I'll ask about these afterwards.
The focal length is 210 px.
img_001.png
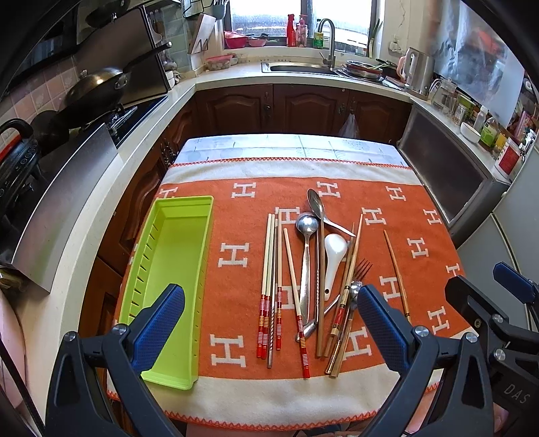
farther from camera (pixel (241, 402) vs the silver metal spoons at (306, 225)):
the silver metal spoons at (306, 225)
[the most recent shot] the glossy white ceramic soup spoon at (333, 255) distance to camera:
307 mm
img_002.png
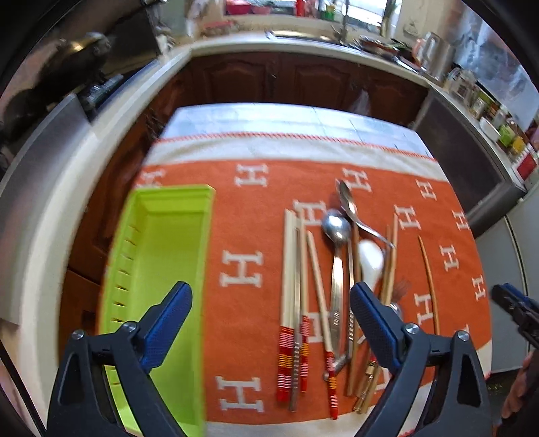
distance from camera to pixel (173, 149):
338 mm
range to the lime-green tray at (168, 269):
232 mm
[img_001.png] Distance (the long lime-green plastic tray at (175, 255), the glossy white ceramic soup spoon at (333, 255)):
258 mm
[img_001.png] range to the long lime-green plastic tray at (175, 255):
323 mm
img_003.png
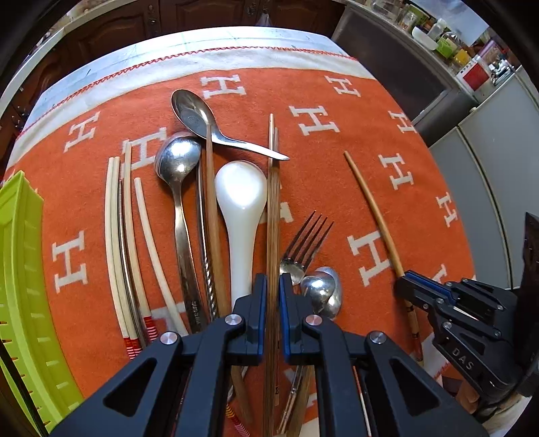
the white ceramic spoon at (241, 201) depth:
137 mm
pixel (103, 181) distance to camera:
135 mm
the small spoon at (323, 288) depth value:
133 mm
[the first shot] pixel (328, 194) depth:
404 mm
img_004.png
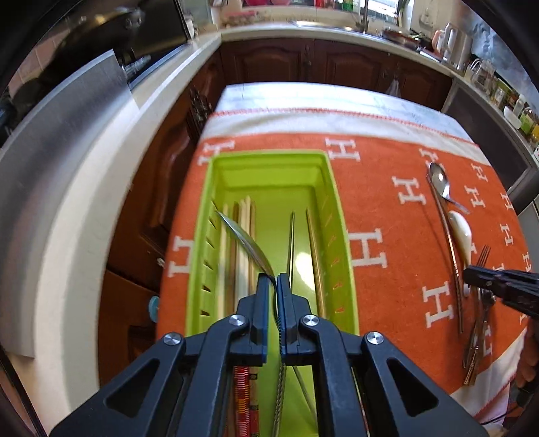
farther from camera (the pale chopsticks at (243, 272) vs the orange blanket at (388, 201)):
the orange blanket
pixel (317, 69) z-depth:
633 mm
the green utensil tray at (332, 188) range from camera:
173 mm
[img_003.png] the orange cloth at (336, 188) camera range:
176 mm
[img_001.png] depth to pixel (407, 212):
379 mm
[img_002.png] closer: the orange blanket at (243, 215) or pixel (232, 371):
pixel (232, 371)
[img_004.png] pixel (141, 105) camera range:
189 mm
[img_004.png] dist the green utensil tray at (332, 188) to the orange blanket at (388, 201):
98 mm
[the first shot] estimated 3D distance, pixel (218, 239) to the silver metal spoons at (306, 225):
150 mm
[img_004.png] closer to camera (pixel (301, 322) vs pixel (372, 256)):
pixel (301, 322)
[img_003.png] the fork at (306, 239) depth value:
157 mm
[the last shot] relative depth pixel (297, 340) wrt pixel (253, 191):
-153 mm
